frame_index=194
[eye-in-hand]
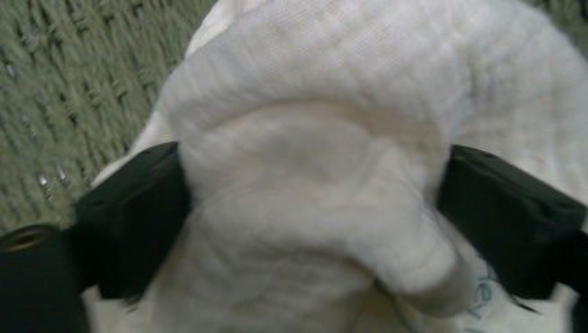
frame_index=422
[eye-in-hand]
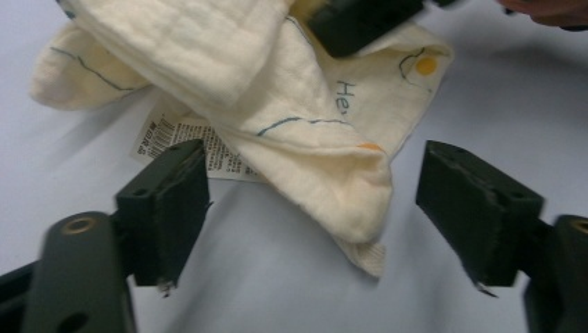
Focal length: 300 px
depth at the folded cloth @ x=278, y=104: 9.8 cm.
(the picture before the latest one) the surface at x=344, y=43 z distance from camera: 8.2 cm.
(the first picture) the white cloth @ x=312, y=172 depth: 9.0 cm.
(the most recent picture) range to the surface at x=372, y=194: 9.1 cm.
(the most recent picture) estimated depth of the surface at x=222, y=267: 10.8 cm.
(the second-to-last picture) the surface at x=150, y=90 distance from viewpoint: 10.5 cm.
